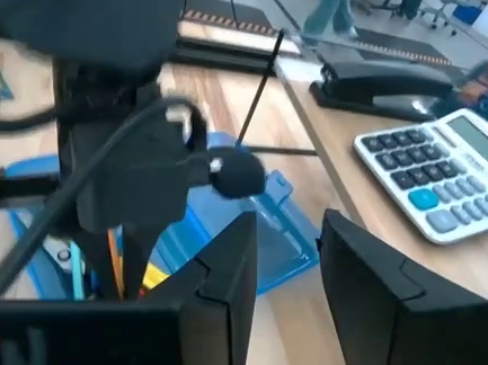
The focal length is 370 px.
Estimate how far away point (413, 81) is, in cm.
38.9
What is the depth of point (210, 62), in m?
0.670
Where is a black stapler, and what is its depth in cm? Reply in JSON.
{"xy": [358, 82], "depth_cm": 37.3}
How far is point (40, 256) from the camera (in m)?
0.322
